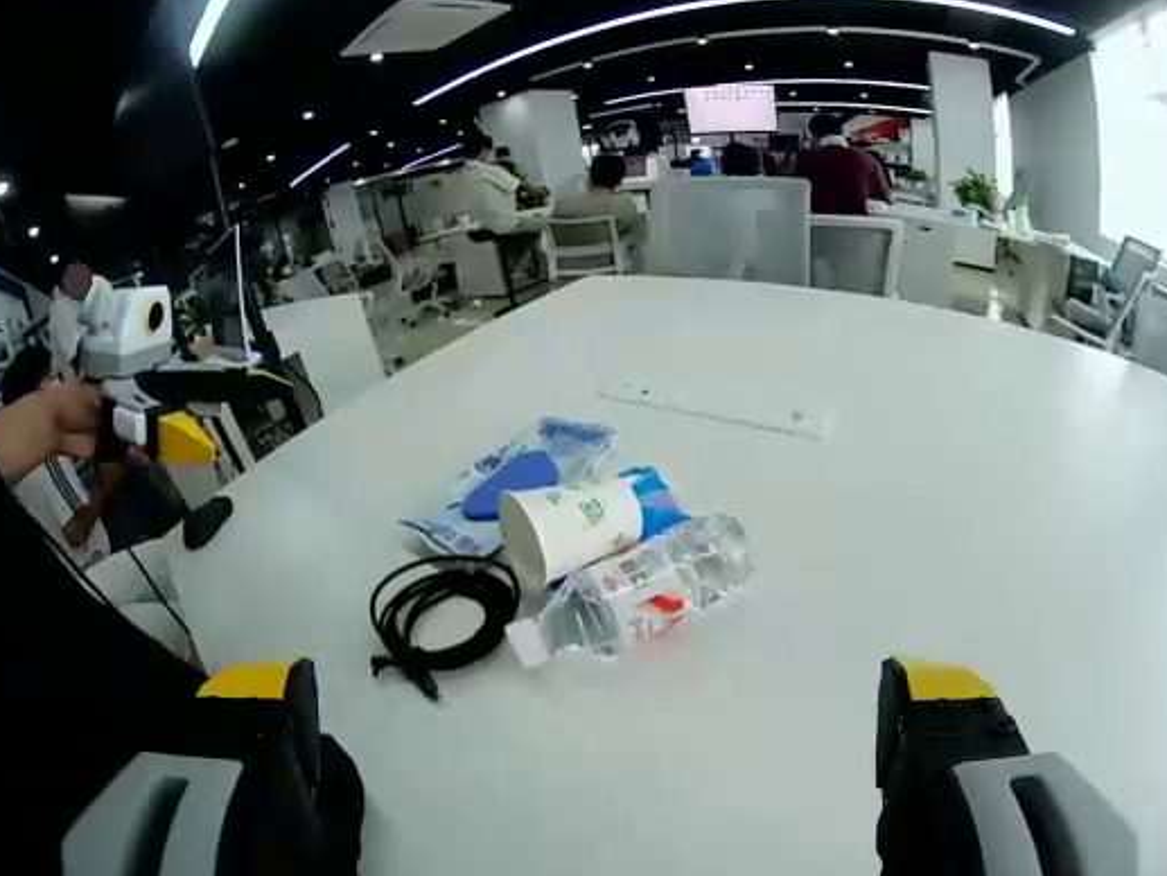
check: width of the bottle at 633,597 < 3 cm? Nope
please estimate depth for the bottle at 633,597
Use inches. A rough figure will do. Maybe 12 in.
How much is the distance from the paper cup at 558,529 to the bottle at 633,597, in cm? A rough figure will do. Around 6 cm.
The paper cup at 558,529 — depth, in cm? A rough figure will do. I'd estimate 31 cm.
